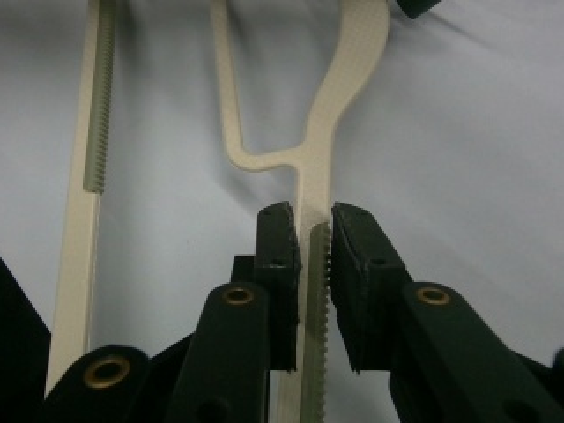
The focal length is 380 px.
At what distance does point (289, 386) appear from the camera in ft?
0.289

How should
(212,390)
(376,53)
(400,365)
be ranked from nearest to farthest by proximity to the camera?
(212,390)
(400,365)
(376,53)

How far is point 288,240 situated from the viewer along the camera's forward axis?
85 millimetres

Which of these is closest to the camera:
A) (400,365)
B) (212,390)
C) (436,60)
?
(212,390)

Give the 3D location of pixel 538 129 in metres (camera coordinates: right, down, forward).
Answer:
(0.100, -0.032, 0.149)

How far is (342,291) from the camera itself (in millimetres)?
86

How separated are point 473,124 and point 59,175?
0.540 feet

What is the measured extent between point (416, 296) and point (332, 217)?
1.51 inches

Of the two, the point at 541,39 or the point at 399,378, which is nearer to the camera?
the point at 399,378

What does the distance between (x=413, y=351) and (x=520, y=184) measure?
0.108 meters

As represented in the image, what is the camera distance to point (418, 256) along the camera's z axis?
13.2 centimetres

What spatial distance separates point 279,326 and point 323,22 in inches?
5.88

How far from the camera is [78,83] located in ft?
0.548

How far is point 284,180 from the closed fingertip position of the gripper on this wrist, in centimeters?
2.9

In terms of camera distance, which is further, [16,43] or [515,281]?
[16,43]

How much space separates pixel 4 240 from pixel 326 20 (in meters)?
0.162

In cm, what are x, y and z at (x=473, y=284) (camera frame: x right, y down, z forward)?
(6.3, 2.4, 12.7)

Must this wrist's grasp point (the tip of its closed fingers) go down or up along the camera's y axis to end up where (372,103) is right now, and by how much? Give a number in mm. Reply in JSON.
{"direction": "up", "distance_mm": 51}

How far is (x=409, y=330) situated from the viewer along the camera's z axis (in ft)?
0.210

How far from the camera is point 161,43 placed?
0.572ft

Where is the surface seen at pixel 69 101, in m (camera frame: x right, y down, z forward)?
(-0.092, -0.048, 0.164)

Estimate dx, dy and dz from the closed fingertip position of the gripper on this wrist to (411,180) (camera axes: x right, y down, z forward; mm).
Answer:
(41, -18, 30)

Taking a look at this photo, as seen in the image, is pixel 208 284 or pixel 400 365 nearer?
pixel 400 365

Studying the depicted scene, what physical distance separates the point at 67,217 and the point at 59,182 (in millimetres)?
36

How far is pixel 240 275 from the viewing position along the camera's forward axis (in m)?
0.085

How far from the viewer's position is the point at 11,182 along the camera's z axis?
14.9 cm

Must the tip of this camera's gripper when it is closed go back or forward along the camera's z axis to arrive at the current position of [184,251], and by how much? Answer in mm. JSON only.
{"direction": "forward", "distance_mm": 23}
